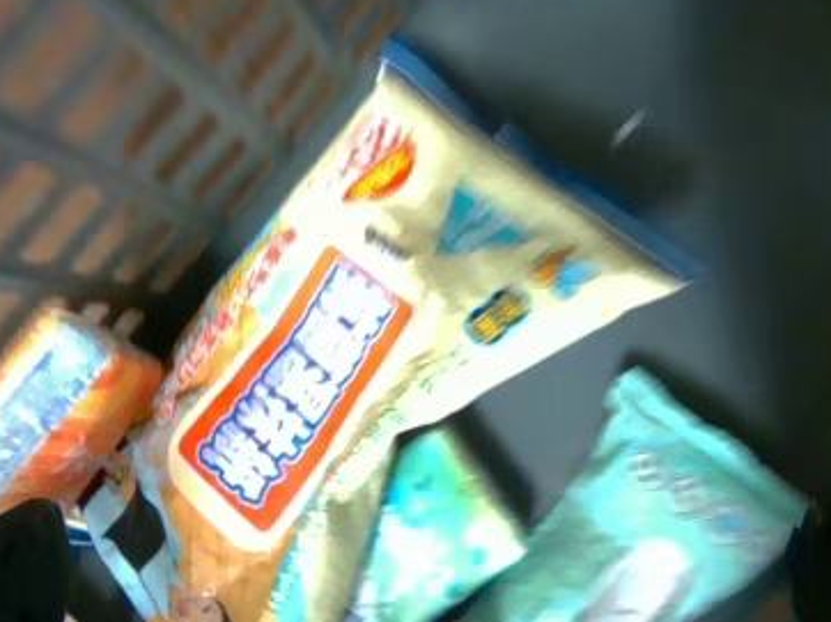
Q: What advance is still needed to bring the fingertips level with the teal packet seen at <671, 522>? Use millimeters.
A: 111
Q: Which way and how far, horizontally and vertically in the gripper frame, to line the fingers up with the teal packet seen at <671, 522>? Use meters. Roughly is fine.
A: 0.08 right, then 0.10 down
